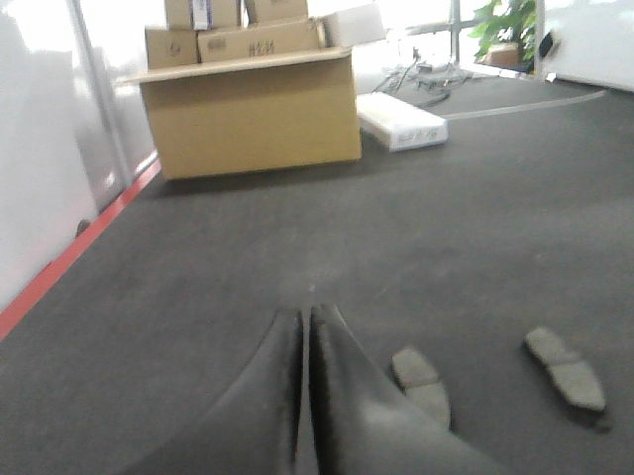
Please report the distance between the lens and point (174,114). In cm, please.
107.5 cm

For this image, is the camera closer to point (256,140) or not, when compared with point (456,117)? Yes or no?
yes

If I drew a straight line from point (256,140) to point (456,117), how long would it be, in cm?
63.1 cm

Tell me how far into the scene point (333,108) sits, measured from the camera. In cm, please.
106.3 cm

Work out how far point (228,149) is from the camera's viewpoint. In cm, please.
110.4 cm

